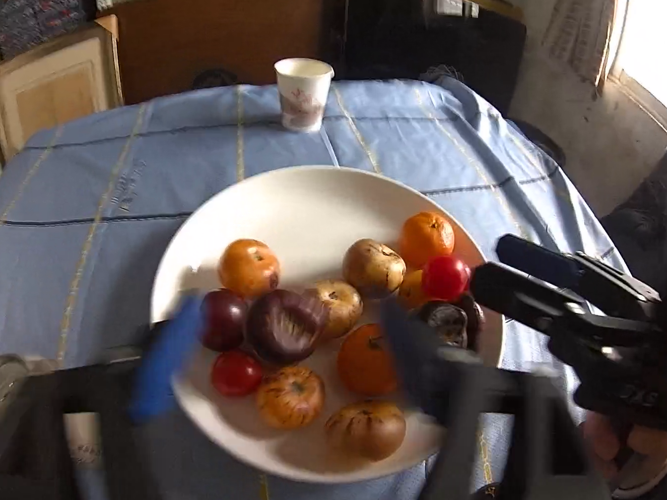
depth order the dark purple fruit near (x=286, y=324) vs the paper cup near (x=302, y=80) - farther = paper cup
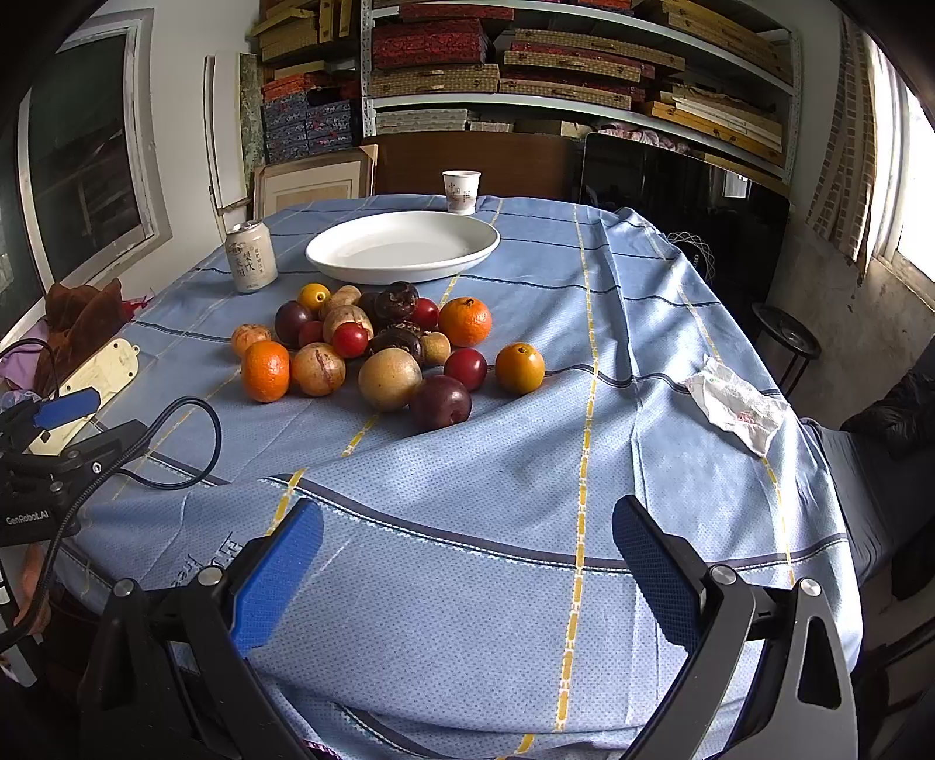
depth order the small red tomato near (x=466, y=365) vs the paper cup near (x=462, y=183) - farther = paper cup
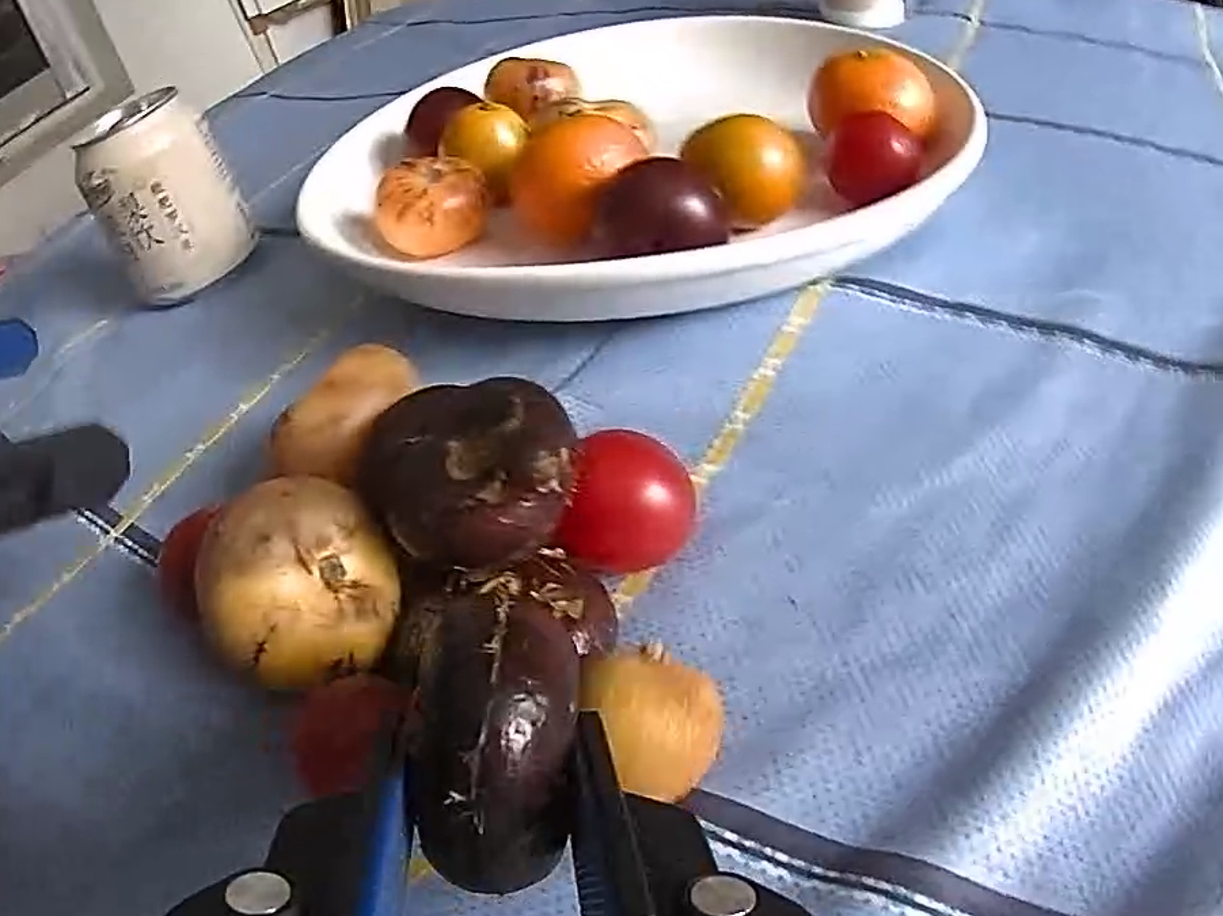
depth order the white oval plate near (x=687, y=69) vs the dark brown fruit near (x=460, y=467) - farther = white oval plate
